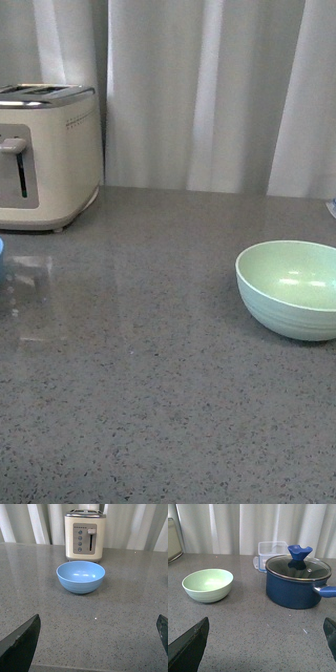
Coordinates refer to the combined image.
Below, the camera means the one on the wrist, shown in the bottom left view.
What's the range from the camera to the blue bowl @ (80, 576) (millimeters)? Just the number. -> 450
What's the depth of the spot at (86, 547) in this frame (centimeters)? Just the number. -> 53.2
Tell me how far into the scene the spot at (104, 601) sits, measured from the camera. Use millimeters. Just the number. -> 364
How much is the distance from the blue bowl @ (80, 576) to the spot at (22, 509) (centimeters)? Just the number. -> 55.2
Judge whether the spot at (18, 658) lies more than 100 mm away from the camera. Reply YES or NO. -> NO
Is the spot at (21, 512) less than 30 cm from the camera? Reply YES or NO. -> NO
